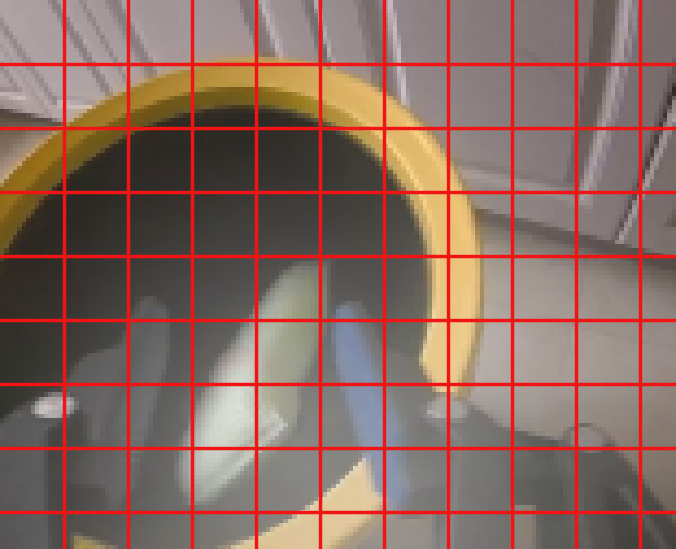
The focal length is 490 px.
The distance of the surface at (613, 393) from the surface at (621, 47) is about 43 cm.
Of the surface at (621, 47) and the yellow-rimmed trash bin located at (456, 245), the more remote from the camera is the surface at (621, 47).
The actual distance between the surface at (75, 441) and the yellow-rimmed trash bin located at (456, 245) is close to 14 cm.
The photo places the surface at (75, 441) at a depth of 7 cm.
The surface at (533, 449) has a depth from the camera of 8 cm.
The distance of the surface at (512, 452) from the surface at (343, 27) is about 50 cm.
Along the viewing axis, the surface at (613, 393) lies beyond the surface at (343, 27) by 9 cm.
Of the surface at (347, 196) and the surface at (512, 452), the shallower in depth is the surface at (512, 452).
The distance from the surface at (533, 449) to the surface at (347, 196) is 20 cm.
